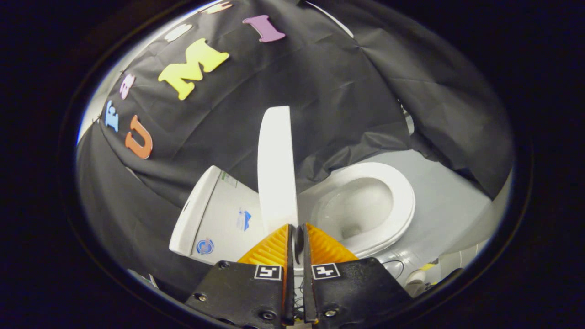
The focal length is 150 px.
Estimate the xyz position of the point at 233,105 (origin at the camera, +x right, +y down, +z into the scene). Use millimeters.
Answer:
(-354, -391, 708)

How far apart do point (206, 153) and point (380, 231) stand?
38.79 inches

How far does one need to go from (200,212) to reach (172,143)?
731 mm

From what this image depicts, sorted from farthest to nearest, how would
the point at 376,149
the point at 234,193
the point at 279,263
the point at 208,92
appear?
the point at 376,149 → the point at 208,92 → the point at 234,193 → the point at 279,263

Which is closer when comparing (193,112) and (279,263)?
(279,263)

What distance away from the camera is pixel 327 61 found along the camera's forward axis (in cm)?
58.1

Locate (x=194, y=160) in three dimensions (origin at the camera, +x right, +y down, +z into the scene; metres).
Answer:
(-0.675, -0.047, 0.797)

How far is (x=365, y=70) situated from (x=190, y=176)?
135.2 centimetres

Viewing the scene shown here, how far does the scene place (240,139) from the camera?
836 millimetres

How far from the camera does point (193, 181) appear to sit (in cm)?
86.8

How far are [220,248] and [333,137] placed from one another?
964mm

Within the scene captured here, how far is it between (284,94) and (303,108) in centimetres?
15.0

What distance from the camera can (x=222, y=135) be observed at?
30.87 inches

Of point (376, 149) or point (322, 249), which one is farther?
point (376, 149)

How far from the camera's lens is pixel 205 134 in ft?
2.44

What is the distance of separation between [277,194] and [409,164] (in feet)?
3.00

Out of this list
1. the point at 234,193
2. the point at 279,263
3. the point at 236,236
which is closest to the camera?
the point at 279,263

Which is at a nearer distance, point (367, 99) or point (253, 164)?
point (367, 99)

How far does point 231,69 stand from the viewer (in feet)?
1.84

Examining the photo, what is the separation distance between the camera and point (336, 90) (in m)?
0.74

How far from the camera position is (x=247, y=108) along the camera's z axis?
744 mm

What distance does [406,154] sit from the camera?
768 mm

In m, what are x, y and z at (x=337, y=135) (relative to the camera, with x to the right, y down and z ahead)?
(0.283, -0.249, 0.975)
